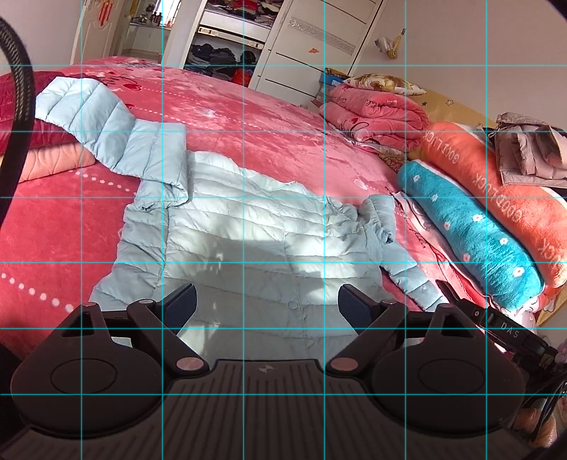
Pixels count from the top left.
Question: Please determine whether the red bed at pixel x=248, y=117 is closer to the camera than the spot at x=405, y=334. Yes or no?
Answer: No.

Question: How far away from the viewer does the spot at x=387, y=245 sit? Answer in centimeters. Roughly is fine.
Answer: 46cm.

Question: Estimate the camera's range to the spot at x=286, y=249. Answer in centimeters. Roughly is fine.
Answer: 32cm.

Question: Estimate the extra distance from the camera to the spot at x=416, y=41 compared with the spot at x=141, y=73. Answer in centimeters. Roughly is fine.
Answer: 58cm.

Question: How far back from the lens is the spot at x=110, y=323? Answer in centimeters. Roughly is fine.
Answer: 8cm.

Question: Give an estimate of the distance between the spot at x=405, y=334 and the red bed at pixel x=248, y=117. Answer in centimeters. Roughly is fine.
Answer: 82cm.

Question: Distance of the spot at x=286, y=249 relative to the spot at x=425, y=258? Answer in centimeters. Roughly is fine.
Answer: 42cm.

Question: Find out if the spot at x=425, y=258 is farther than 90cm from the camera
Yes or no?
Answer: No.

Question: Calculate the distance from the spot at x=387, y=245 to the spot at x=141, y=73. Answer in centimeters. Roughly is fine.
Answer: 106cm.

